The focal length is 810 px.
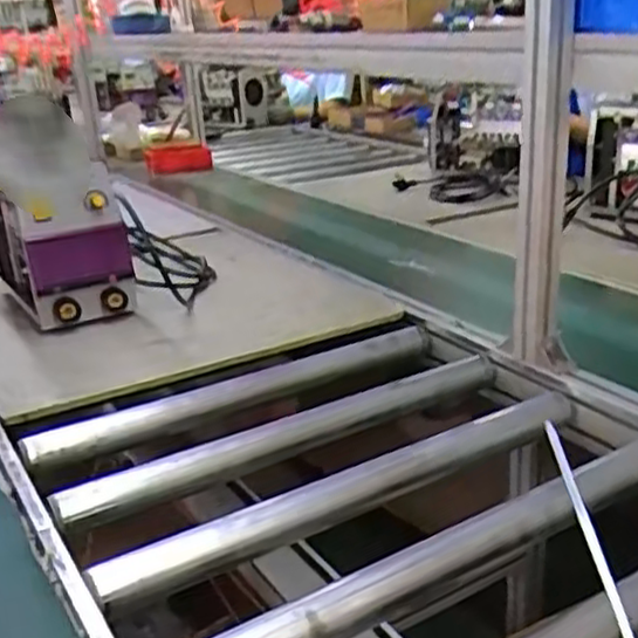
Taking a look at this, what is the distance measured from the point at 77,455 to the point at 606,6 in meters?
0.810

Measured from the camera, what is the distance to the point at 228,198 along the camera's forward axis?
8.118 ft

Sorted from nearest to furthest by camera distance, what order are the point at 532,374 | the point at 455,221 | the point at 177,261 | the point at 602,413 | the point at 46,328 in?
the point at 602,413
the point at 532,374
the point at 46,328
the point at 177,261
the point at 455,221

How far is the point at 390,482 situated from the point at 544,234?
36.9 centimetres

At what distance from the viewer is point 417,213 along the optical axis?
198.3cm

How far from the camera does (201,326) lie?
1.349m

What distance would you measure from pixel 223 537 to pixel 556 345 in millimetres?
512

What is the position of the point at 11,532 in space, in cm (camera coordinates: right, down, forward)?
(-26.9, 18.7, 72.4)

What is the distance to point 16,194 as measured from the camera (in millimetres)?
1164

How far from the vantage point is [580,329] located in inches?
54.59

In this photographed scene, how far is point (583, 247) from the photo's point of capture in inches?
64.89

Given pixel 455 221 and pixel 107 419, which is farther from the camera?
pixel 455 221

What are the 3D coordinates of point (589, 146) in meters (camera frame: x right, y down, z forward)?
(0.599, -0.382, 1.776)

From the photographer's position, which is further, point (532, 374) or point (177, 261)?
point (177, 261)

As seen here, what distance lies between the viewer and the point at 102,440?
1.004 meters

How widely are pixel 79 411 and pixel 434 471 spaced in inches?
17.93

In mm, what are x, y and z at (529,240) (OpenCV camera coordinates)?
(266, -99, 1010)

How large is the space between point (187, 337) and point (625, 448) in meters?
0.753

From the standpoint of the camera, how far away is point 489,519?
74.9 cm

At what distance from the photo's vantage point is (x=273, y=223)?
2323 mm

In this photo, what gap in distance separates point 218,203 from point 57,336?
1.309 meters

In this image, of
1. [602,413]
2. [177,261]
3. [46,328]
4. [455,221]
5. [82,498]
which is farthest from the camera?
[455,221]

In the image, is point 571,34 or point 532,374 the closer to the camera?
point 571,34
